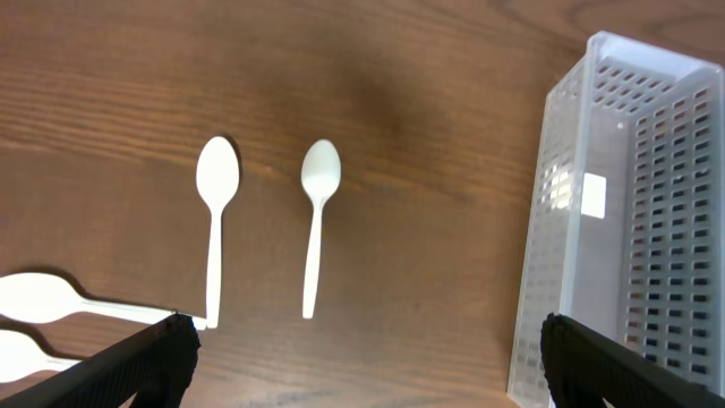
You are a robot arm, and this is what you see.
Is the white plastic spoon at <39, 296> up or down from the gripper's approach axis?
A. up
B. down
B
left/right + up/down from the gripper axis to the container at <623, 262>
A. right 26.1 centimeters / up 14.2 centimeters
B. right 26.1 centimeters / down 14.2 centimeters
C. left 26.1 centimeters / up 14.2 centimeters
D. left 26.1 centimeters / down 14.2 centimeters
B
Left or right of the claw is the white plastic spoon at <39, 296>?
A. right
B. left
B
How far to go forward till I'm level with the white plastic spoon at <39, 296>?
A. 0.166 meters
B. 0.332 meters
A
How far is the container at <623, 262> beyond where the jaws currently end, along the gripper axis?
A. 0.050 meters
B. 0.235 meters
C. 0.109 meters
B
